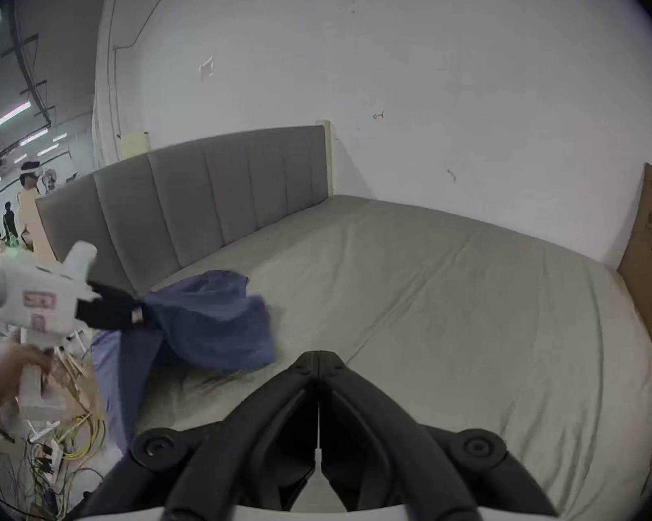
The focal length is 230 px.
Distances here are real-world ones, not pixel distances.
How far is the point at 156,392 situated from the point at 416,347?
45.0 centimetres

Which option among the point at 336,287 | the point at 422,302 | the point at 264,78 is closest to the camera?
the point at 422,302

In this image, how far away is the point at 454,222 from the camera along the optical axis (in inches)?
31.09

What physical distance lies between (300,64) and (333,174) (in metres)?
0.63

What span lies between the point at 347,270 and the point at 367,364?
266 millimetres

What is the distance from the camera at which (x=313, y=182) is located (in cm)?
102.1

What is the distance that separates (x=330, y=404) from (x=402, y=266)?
0.52m

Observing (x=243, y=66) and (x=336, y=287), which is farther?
(x=243, y=66)

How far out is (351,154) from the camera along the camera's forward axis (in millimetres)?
1028

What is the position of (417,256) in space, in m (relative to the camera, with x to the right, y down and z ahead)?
(0.247, -0.012, 0.594)

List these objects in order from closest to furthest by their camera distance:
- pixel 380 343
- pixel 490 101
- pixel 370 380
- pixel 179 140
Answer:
pixel 370 380
pixel 380 343
pixel 490 101
pixel 179 140

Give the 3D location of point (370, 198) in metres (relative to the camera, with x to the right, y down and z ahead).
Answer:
(0.220, -0.303, 1.080)

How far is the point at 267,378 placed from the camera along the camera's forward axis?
0.32 metres

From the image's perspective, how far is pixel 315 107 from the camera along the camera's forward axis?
1.00 meters

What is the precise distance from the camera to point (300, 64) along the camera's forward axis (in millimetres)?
898

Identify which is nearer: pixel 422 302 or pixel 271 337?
pixel 271 337

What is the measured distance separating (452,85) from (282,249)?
886mm

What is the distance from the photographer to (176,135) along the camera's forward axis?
1912mm

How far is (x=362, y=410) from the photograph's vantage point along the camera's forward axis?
0.210 ft

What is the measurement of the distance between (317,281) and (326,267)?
2.33 inches

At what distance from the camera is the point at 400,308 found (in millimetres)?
433

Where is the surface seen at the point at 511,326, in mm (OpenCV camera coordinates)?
(372, 131, 350)

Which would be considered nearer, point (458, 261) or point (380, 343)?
point (380, 343)
